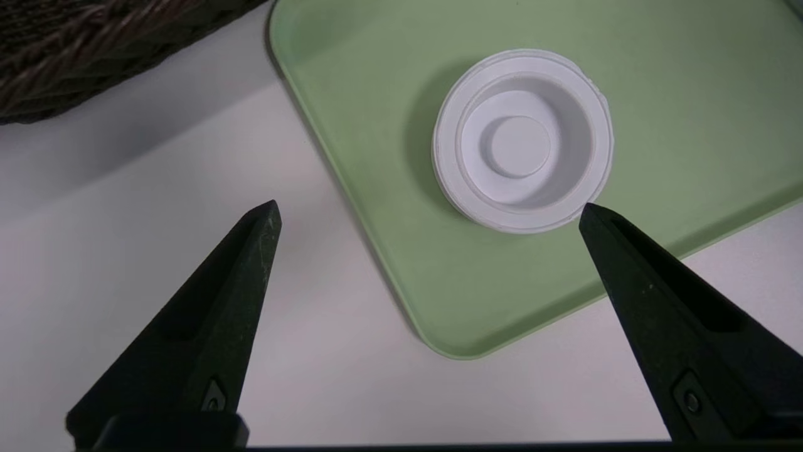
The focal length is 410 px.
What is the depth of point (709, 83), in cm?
26.7
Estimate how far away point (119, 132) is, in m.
0.27
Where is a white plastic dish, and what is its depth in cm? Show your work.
Position in the image: (522, 139)
Opposite edges: (523, 49), (523, 233)
Span in pixels = 233 - 49 = 184 px
Real span ≈ 10.6 cm
Depth = focal length * real span / span in pixels = 410 * 10.6 / 184 = 23.6 cm
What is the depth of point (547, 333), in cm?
28.0
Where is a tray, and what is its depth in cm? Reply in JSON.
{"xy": [692, 61], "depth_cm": 26.6}
